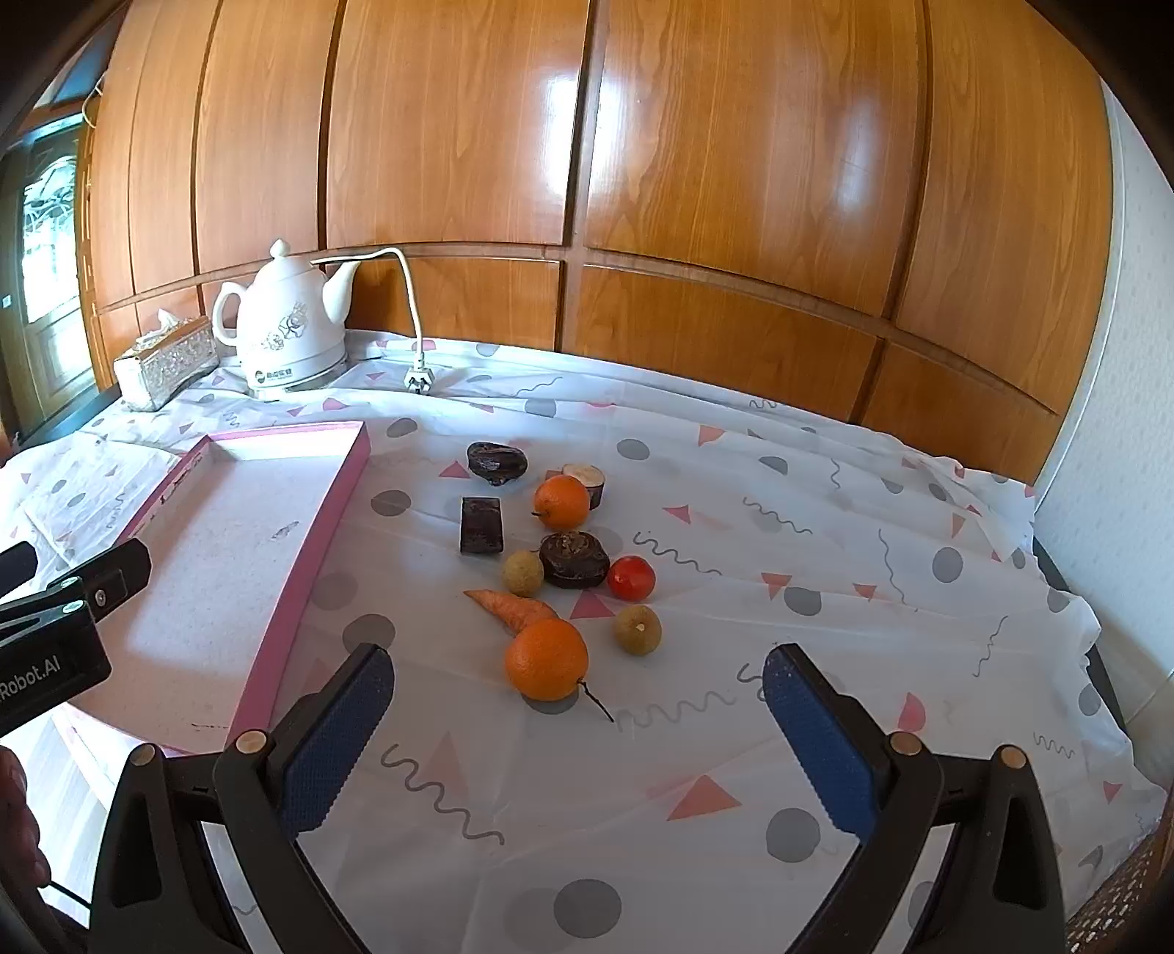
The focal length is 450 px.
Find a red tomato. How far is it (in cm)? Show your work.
Position in the image: (630, 577)
Endpoints: (608, 571), (655, 586)
Apparent span = √((655 − 608)² + (586 − 571)²) = 49 px
True span ≈ 3.0 cm
Distance = focal length × true span ÷ apparent span = 450 × 3.0 ÷ 49 = 27.6 cm
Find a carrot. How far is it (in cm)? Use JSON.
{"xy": [513, 609], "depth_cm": 24.2}
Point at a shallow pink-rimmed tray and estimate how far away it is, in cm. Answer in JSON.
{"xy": [338, 500], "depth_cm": 29.3}
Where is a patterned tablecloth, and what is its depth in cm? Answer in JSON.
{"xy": [856, 649], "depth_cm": 25.2}
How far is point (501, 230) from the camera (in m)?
0.460
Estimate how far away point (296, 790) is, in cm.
5.6
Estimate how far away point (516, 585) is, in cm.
26.1
